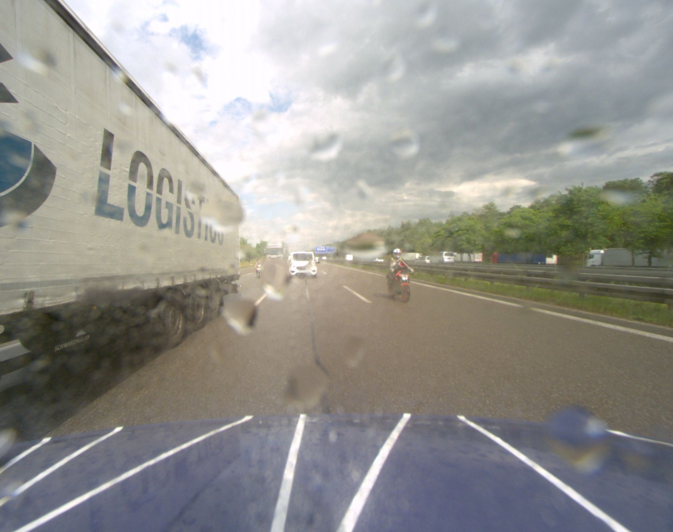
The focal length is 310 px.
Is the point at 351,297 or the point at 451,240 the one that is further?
the point at 451,240

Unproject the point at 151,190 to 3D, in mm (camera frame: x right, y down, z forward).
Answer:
(-2757, -1112, 4250)

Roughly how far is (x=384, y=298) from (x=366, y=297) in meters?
0.78

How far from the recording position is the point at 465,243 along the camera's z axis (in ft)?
226

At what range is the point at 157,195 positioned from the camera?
456 cm

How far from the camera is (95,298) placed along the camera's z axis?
303cm

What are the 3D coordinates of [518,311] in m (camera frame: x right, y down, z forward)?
(4.81, 1.23, 8.93)

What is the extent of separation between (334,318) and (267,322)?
1.81 m

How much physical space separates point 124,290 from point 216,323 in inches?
171

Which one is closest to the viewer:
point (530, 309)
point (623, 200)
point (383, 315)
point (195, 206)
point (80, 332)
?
point (80, 332)

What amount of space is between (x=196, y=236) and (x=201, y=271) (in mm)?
748

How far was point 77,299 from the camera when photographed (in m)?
2.75

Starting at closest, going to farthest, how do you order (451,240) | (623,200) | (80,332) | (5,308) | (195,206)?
(5,308) < (80,332) < (195,206) < (623,200) < (451,240)

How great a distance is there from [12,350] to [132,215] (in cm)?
192

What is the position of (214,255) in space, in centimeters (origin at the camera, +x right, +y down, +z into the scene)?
(-310, -26, 735)

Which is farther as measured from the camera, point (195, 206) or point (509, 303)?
point (509, 303)

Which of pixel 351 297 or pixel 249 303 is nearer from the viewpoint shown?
pixel 249 303

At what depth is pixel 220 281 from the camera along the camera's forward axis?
8.05 m

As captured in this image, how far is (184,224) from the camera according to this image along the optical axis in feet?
18.0

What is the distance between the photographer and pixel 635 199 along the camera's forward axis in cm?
3821

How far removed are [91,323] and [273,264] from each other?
38968 mm

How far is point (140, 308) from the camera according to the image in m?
4.78

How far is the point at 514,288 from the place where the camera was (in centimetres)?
1193
